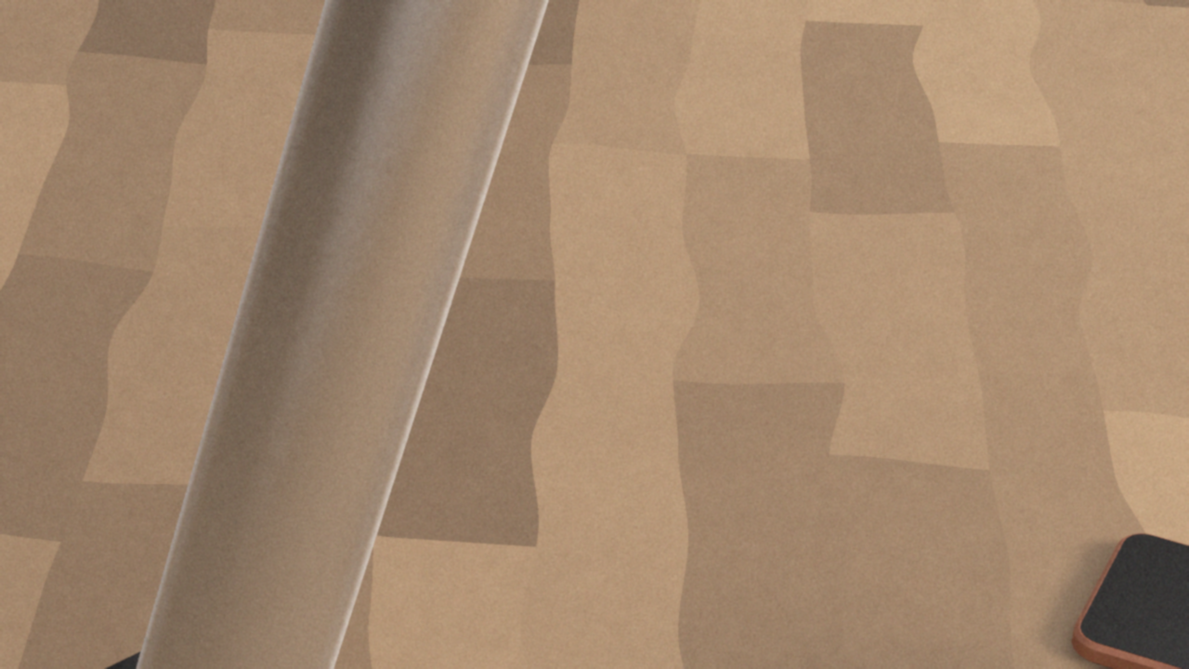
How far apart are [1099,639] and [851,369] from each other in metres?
0.187

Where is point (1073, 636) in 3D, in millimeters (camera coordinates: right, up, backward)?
(161, -102, -1036)

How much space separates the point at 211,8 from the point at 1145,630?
1.886 ft

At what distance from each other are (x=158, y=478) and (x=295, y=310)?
432mm

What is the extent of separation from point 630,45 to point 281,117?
0.564 feet

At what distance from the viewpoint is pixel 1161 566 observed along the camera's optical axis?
1.066 m

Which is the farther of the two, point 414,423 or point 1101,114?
point 1101,114

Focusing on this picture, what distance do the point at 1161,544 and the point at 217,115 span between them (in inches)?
18.38

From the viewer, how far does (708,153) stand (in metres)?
1.315

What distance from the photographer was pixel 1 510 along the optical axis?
3.523ft

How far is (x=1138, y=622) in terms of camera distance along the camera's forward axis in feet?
3.407

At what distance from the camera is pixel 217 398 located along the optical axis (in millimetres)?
704

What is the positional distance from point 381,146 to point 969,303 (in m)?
0.602

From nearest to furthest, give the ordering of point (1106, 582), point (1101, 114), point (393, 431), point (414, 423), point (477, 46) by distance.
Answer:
point (477, 46) → point (393, 431) → point (1106, 582) → point (414, 423) → point (1101, 114)

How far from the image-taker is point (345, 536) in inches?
27.85

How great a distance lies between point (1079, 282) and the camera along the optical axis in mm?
1240

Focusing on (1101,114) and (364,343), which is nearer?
(364,343)

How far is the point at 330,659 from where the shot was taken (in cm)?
73.5

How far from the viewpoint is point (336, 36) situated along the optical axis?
0.652m

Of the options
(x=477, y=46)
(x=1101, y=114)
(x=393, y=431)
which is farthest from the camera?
(x=1101, y=114)

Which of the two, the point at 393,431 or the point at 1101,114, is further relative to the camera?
the point at 1101,114

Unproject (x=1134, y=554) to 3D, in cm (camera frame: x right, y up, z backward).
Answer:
(18.8, -7.6, -107.1)

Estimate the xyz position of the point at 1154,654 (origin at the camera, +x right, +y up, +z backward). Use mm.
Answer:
(186, -106, -1024)
